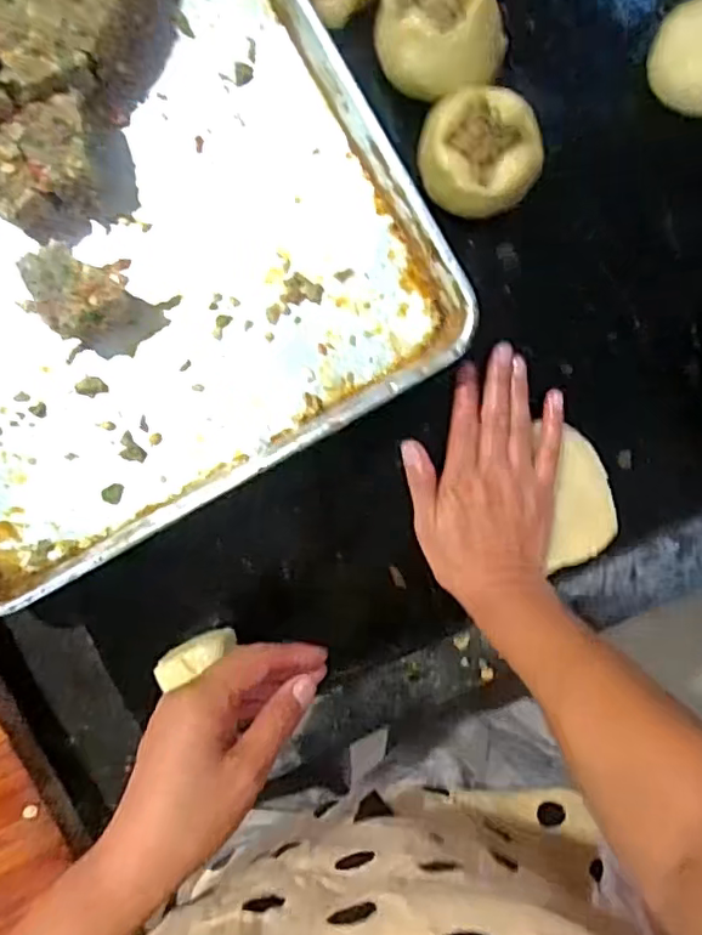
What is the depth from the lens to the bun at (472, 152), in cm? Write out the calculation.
Opposite edges: (480, 86), (480, 219)
Actual span parallel to the image plane ≈ 9.1 cm
Span in pixels = 219 - 86 = 133 px
Focal length ≈ 700 px
Depth = focal length * actual span / span in pixels = 700 * 9.1 / 133 = 47.9 cm
